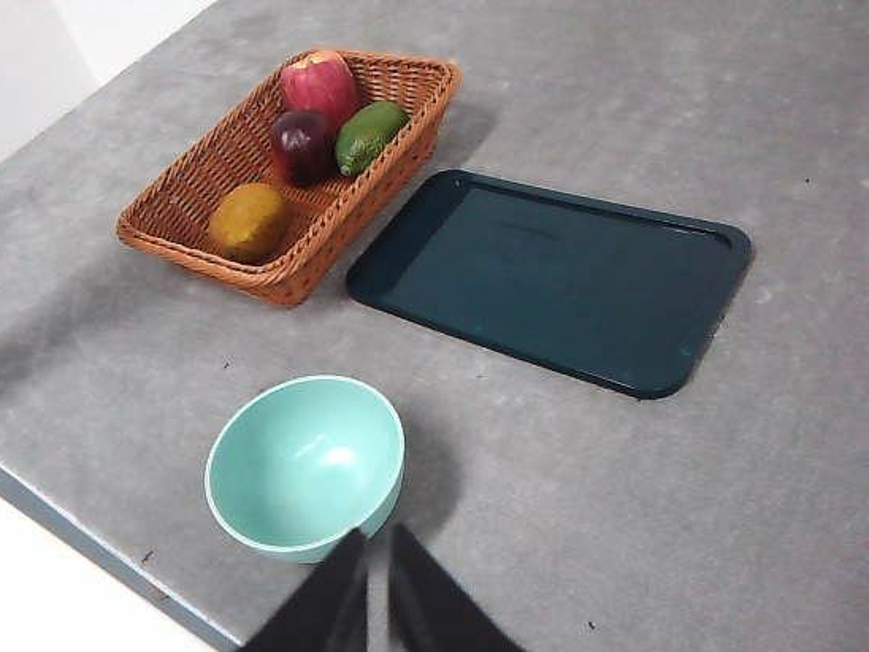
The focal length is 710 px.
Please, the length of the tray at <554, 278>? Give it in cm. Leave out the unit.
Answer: 27.0
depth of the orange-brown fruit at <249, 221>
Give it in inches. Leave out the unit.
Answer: 22.3
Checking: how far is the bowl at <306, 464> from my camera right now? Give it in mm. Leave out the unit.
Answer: 454
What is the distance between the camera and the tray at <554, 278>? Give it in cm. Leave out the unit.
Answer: 52.7
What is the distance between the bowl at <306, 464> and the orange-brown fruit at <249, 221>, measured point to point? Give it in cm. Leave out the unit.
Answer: 21.9
